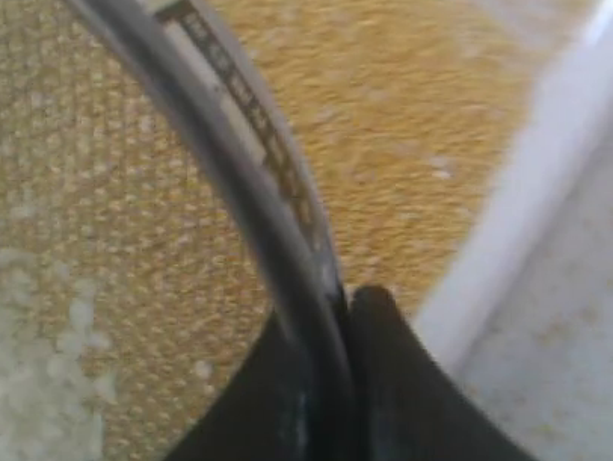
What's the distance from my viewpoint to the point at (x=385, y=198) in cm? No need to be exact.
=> 19cm
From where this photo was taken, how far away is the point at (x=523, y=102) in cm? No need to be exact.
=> 18cm
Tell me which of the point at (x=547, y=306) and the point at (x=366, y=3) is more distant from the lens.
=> the point at (x=547, y=306)
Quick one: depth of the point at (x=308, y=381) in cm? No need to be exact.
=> 9cm
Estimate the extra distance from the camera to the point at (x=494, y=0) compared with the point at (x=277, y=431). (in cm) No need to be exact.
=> 10cm
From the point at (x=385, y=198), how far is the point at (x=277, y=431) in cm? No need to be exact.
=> 12cm
